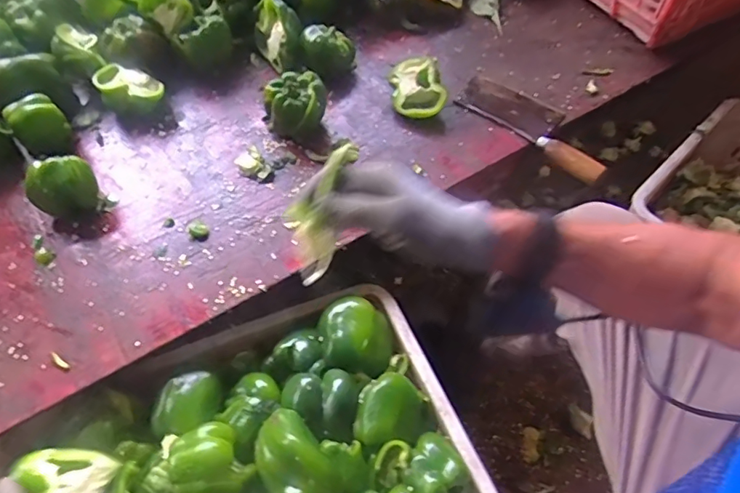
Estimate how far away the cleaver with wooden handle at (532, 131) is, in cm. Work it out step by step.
Edges: (467, 84), (606, 170)
Physical size ≈ 23.8 cm
Apparent size = √((606 - 467)² + (170 - 84)²) = 163 px
Focal length ≈ 520 px
Distance = focal length × physical size / apparent size = 520 × 23.8 / 163 = 75.9 cm
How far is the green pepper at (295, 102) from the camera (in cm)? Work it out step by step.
Edges: (295, 71), (295, 141)
Physical size ≈ 9.9 cm
Apparent size = 141 - 71 = 70 px
Distance = focal length × physical size / apparent size = 520 × 9.9 / 70 = 73.5 cm
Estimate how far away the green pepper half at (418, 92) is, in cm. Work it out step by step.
Edges: (418, 57), (418, 119)
Physical size ≈ 9.3 cm
Apparent size = 119 - 57 = 62 px
Distance = focal length × physical size / apparent size = 520 × 9.3 / 62 = 78.0 cm
